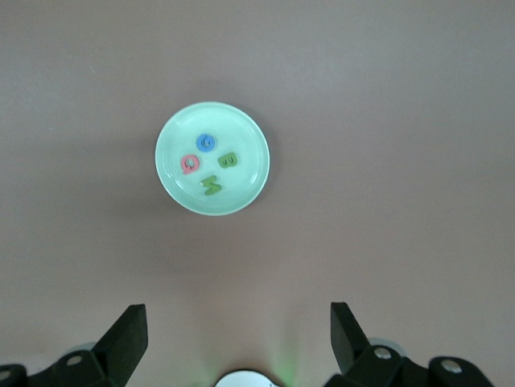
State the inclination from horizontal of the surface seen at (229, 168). about 5 degrees
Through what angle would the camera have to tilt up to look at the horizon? about 73 degrees
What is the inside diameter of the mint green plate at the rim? about 7.4 inches
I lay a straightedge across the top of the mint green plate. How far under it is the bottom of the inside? about 0.8 inches
